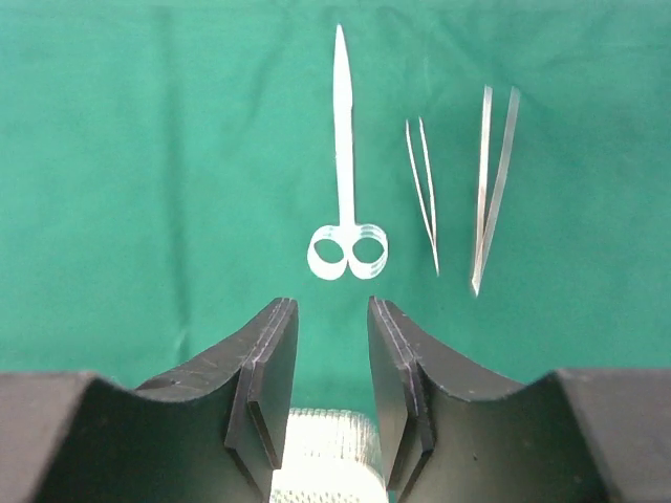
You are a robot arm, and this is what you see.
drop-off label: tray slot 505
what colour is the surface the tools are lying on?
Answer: green
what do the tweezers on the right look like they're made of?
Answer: they look like they're made of shiny metal.
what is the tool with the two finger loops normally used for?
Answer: cutting or clamping things
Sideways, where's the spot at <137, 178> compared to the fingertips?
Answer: 14.0cm left or so.
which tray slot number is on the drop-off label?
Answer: the label says tray slot 505.
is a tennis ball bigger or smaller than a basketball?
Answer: a tennis ball is smaller than a basketball.
